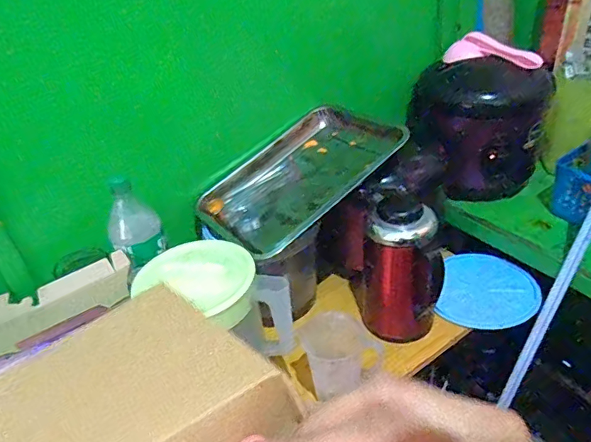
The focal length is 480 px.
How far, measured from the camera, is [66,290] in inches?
29.13

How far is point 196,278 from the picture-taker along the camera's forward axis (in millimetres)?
648

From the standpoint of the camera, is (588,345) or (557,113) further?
(588,345)

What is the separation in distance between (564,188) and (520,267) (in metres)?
0.171

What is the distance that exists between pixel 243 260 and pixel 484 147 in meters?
0.568

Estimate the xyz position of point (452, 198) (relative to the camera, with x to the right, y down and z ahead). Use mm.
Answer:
(328, -47, 1003)

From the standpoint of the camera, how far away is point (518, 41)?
1.333 meters

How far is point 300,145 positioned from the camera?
0.952m

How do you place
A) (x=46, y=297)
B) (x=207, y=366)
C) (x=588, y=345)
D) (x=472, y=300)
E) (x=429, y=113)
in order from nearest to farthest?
(x=207, y=366), (x=46, y=297), (x=472, y=300), (x=429, y=113), (x=588, y=345)

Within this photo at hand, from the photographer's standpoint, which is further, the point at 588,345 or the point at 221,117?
the point at 588,345

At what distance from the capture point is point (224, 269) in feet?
2.156

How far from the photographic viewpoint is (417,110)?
3.273 feet

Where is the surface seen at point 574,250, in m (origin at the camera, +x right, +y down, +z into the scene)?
(0.479, 0.050, 0.823)

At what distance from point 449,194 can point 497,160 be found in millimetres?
115

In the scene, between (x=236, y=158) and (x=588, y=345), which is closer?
(x=236, y=158)

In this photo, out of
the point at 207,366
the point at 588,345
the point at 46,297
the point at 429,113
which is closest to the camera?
the point at 207,366

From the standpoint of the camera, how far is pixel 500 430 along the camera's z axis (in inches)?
6.76

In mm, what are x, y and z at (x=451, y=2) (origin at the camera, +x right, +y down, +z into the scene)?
(345, -486, 1064)

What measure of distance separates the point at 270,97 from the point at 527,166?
518mm

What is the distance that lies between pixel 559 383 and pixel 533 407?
0.107 meters

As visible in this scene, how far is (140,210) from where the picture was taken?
76.6 cm

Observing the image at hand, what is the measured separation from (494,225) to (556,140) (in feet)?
0.867

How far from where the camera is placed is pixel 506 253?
965mm
